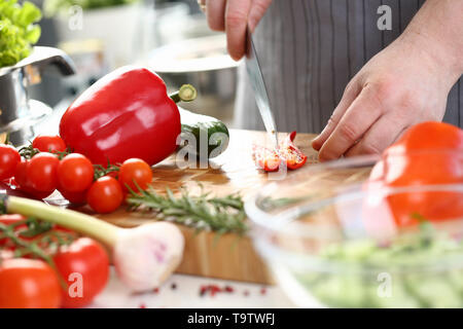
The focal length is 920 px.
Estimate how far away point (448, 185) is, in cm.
56.9
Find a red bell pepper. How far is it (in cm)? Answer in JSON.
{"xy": [122, 118], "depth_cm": 76.7}
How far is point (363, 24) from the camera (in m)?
0.875
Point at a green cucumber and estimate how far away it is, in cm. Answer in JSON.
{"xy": [203, 135], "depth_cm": 79.3}
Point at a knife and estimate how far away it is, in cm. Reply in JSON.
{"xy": [259, 87], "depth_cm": 78.0}
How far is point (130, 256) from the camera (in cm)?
57.8
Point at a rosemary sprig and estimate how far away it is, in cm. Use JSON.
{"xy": [193, 210], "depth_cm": 62.6}
